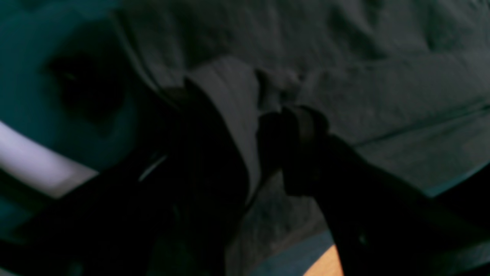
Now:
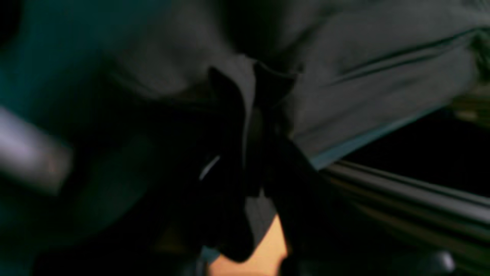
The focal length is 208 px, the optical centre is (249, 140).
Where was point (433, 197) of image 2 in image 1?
out of view
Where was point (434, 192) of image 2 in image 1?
out of view
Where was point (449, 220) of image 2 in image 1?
out of view
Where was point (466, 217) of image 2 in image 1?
out of view
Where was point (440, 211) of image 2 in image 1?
out of view
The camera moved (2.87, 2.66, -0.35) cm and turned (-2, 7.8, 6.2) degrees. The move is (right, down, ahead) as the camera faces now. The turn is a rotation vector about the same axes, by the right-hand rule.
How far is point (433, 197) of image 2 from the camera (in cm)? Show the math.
Match in image 1: out of view, so can't triangulate
Depth ≈ 24.6 cm
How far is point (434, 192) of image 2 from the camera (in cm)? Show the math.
Match in image 1: out of view, so can't triangulate
Depth ≈ 25.1 cm
